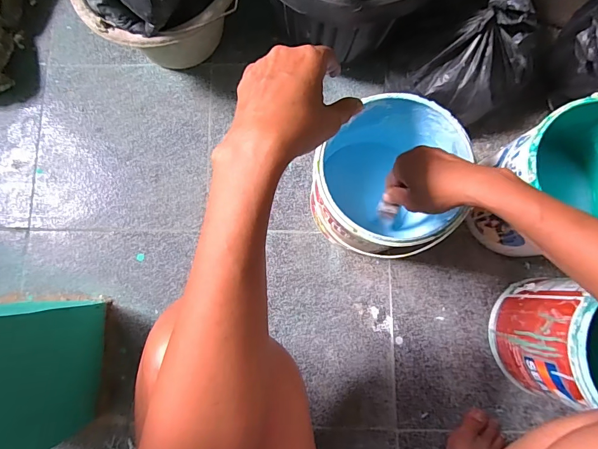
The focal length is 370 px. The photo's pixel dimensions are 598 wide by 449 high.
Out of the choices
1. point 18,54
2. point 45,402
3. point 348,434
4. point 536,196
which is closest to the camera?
point 536,196

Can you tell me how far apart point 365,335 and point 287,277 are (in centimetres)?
15.2

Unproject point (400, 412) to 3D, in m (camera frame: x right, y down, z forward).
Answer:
(0.153, 0.287, 0.572)

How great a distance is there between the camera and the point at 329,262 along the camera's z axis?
1.990ft

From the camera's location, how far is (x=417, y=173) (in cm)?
39.0

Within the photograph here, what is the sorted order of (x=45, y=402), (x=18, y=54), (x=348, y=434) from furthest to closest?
(x=18, y=54) > (x=348, y=434) > (x=45, y=402)

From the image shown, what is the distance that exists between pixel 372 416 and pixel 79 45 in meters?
0.807

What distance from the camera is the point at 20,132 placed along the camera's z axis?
61.6 centimetres

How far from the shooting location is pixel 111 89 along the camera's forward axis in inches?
25.06

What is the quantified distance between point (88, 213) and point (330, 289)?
1.402 feet

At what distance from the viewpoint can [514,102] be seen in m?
0.648

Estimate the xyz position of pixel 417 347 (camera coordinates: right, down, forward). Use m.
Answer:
(0.183, 0.193, 0.588)

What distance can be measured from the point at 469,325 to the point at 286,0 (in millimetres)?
537

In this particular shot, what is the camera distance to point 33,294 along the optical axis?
22.60 inches

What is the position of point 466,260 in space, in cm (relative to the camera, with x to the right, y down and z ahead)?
(26.9, 5.8, 61.8)

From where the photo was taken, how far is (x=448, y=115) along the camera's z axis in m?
0.451

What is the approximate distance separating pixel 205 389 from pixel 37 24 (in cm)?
78.9

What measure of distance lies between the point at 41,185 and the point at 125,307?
0.260 m

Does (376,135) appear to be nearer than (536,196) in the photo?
No

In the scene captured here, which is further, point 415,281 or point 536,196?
point 415,281

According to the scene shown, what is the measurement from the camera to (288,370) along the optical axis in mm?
305

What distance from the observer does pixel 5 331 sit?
0.364 meters
